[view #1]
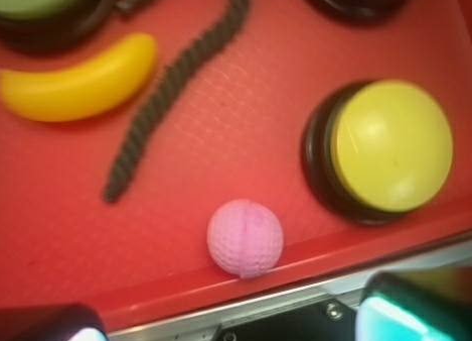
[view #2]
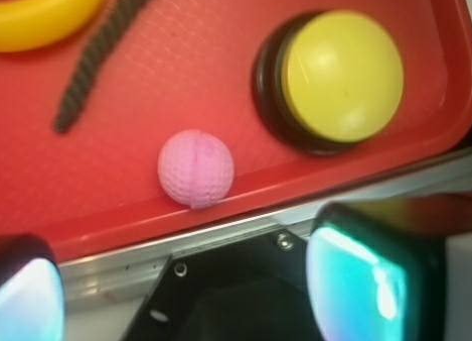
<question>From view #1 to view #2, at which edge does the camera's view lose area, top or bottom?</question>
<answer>top</answer>
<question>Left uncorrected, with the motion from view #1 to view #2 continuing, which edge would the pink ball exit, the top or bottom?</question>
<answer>top</answer>
